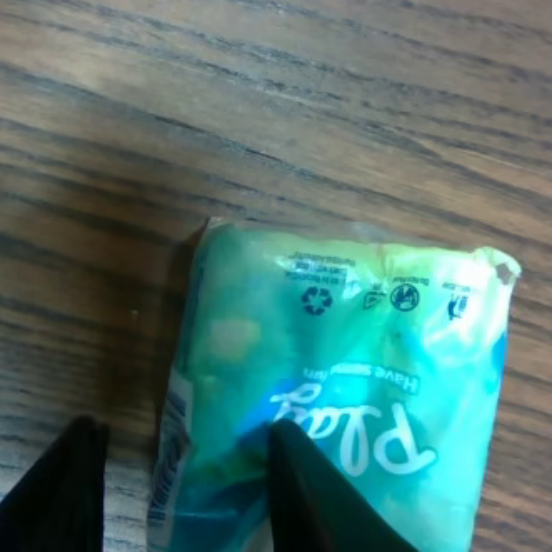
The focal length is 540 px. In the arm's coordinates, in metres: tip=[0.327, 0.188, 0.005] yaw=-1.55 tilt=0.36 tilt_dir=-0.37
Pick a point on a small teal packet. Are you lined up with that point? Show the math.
Small teal packet: at (346, 326)
Going straight down, the gripper lands at: (201, 447)
Offset right in the picture ~ 0.022 m
Offset up in the picture ~ 0.023 m
Picture right, in the arm's axes = (cos(yaw), sin(yaw)) = (cos(-1.55), sin(-1.55)) = (0.021, -1.000)
Picture up, in the arm's axes = (-sin(yaw), cos(yaw)) = (1.000, 0.021)
Move = offset right * picture right + offset up * picture up = 0.022 * (0.021, -1.000) + 0.023 * (1.000, 0.021) = (0.023, -0.022) m
Goal = tip + move = (0.327, 0.188) + (0.023, -0.022) = (0.350, 0.166) m
Length of the move = sqrt(0.023**2 + (-0.022)**2) = 0.032 m
Lined up (within 0.02 m)? 0.032 >= 0.02, so no
